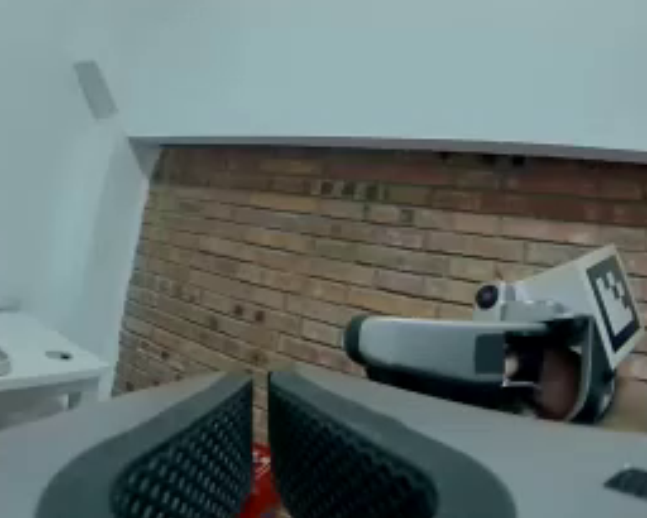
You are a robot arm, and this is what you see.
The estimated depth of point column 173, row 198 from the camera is 126.8 cm.
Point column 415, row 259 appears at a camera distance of 98.4 cm.
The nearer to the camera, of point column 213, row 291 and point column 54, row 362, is point column 54, row 362.
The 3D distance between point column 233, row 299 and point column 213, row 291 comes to 8.0 cm.
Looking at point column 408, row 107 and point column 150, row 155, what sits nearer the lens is point column 408, row 107.
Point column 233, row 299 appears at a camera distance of 115.2 cm.
